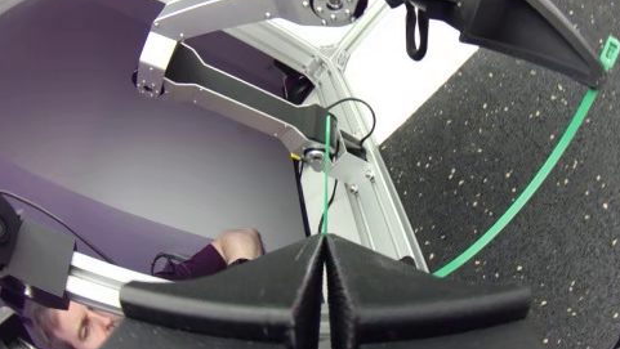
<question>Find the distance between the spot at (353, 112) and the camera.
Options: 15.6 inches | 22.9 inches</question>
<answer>22.9 inches</answer>
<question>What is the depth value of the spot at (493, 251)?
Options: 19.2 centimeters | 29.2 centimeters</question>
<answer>29.2 centimeters</answer>
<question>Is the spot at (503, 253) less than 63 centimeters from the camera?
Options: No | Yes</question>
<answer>Yes</answer>
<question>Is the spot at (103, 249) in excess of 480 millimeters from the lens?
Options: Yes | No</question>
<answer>Yes</answer>
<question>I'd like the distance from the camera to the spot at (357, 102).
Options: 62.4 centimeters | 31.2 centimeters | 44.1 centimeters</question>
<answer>62.4 centimeters</answer>
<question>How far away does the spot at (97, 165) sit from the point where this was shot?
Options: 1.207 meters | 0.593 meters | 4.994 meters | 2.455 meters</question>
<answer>1.207 meters</answer>
